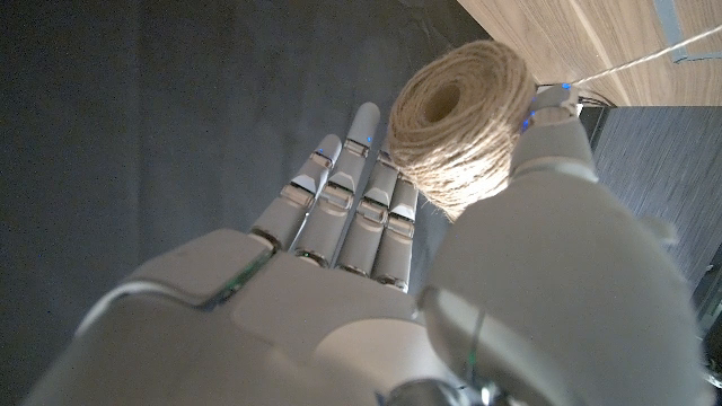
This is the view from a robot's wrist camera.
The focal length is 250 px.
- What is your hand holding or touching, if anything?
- A roll of brown twine
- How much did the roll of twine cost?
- I can't tell from the photo.
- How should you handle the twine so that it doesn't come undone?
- Grip it gently around its outside and keep the loose end from snagging or pulling.
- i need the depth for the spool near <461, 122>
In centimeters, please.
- Estimated at 10.2 cm.
